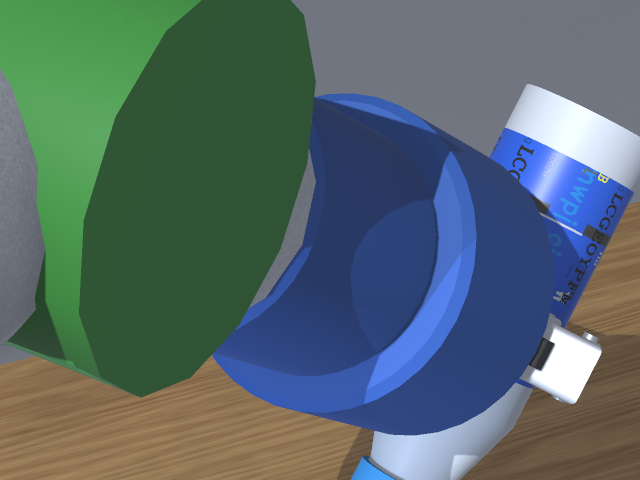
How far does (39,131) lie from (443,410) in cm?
21.6

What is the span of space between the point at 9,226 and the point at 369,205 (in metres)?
0.14

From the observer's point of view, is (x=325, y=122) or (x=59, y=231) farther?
(x=325, y=122)

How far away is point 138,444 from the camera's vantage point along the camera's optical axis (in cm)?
99.4

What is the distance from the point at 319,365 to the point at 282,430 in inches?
19.09

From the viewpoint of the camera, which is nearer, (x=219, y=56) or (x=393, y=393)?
(x=219, y=56)

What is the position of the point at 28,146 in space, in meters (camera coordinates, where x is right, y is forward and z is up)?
(-0.052, 0.372, 0.017)

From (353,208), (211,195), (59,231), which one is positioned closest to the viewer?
(59,231)

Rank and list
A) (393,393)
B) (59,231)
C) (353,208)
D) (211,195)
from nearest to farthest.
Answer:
1. (59,231)
2. (211,195)
3. (353,208)
4. (393,393)

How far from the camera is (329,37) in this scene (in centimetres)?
303.1

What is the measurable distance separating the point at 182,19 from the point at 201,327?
0.07 meters

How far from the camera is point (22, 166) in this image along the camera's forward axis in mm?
368

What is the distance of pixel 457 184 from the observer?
1.736ft

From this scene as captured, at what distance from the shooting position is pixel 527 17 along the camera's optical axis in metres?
3.07

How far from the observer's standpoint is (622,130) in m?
0.62

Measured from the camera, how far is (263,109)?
416mm

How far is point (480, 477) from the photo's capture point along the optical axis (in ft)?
3.20

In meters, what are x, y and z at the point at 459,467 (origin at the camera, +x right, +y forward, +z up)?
(0.042, 0.632, -0.069)

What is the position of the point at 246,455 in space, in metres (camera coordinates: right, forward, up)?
(-0.035, 0.988, -0.102)

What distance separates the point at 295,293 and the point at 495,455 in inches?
20.71

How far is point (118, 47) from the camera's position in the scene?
1.224 ft

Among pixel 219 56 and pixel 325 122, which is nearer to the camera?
pixel 219 56

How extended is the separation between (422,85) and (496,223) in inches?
94.52
